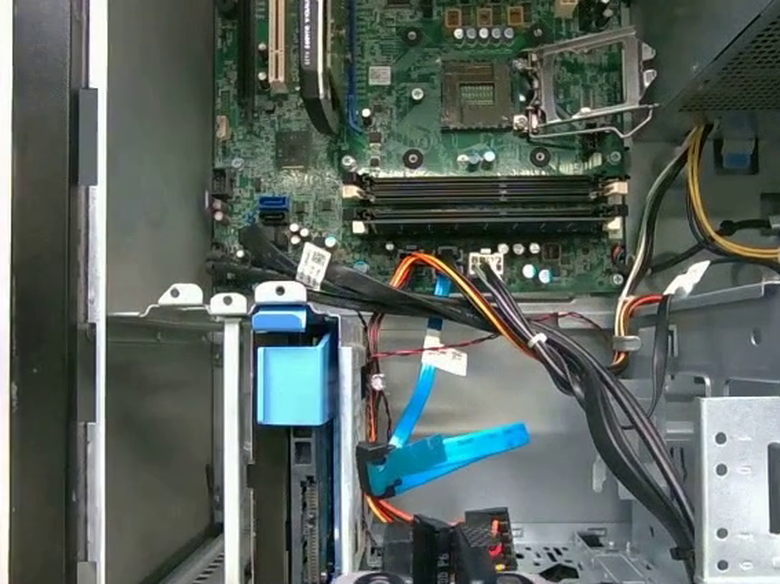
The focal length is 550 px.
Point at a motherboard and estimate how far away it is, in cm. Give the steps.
Pixel: (379, 141)
Edge pixels: (215, 148), (624, 148)
Size in pixels = 624 − 215 = 409 px
True size ≈ 24.2 cm
Depth = focal length × true size / size in pixels = 550 × 24.2 / 409 = 32.5 cm
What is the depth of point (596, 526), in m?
0.332
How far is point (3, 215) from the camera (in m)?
0.175
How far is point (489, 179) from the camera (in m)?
0.314
